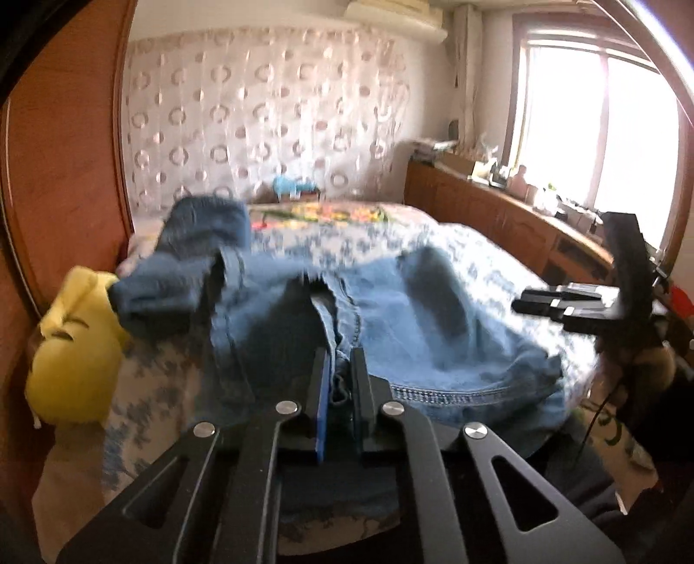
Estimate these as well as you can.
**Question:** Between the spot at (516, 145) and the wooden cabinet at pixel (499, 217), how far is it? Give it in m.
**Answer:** 0.745 m.

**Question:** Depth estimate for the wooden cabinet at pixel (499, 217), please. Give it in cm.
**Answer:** 137.7 cm.

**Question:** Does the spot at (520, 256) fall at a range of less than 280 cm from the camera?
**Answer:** Yes.

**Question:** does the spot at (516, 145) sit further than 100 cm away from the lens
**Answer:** Yes.

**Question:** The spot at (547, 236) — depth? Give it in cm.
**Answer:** 108.1 cm.

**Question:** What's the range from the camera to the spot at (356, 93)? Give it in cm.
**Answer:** 164.2 cm.

